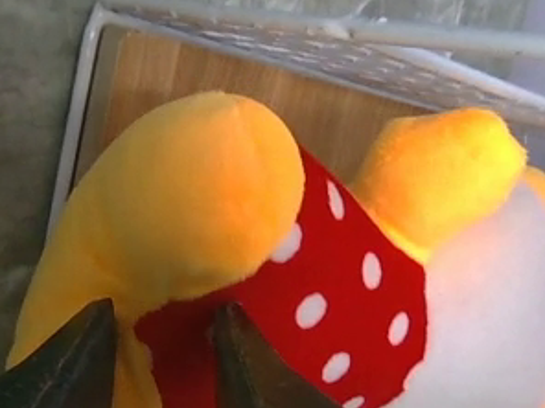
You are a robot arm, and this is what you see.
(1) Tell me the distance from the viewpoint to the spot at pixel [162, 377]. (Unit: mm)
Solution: 150
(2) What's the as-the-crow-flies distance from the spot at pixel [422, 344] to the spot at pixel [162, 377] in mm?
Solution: 71
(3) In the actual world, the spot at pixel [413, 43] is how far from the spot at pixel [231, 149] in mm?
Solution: 38
